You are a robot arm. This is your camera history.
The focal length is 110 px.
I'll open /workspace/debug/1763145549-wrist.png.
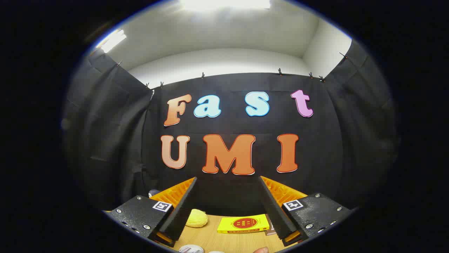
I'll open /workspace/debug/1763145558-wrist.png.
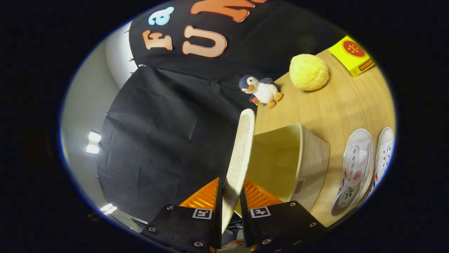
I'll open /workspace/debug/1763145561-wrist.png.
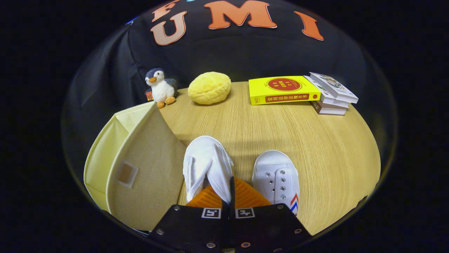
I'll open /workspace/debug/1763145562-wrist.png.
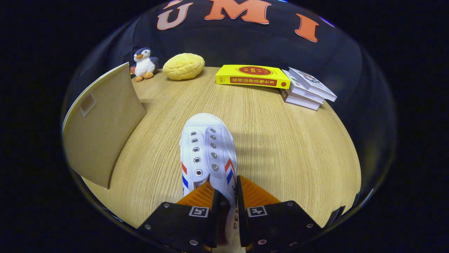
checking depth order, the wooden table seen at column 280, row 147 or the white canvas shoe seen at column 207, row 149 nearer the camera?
white canvas shoe
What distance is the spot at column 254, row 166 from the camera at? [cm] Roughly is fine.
19
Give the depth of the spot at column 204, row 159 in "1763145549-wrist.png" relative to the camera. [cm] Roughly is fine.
77
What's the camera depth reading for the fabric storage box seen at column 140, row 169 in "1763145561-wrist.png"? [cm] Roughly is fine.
12
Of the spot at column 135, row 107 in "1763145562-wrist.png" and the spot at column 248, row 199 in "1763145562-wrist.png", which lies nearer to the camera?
spot at column 248, row 199 in "1763145562-wrist.png"
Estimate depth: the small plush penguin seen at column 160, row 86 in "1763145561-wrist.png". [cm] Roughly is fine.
42
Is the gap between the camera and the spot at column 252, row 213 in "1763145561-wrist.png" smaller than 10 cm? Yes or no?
yes
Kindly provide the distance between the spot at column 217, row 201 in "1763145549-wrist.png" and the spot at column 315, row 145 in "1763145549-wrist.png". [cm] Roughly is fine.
83
